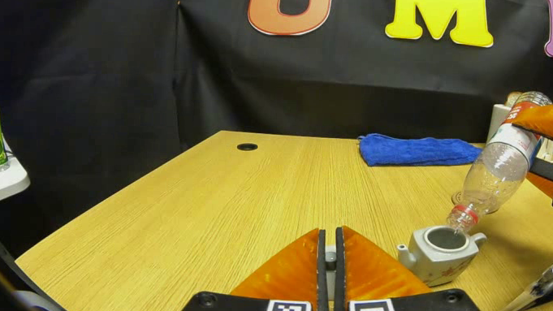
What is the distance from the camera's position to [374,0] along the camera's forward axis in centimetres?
58.7

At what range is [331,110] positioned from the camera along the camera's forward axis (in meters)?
0.726

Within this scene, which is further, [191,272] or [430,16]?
[430,16]

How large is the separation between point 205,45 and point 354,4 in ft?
1.647

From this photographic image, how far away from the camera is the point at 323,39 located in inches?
26.44

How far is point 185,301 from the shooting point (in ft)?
0.646

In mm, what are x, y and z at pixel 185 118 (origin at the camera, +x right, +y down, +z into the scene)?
(-328, -136, 877)

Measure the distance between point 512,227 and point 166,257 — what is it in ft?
1.519

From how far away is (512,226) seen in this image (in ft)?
0.823

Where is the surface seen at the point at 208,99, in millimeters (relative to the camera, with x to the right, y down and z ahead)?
(-241, -209, 854)

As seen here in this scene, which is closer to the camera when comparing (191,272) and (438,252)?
(438,252)

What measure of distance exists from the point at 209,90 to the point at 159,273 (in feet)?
2.404

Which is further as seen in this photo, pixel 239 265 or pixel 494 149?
pixel 239 265

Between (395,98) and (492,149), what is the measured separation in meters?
0.524

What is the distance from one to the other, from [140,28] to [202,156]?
1.681ft

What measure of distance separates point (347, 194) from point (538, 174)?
300 millimetres

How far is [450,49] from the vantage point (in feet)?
1.820

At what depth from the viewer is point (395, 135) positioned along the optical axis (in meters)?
0.695

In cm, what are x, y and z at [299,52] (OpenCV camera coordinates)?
(5.7, -34.1, 70.3)

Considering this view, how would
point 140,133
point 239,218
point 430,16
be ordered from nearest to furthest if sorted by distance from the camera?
point 239,218, point 430,16, point 140,133

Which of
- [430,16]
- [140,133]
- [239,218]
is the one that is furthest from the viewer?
[140,133]

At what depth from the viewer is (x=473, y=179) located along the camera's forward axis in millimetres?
185

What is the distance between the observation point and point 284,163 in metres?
0.562
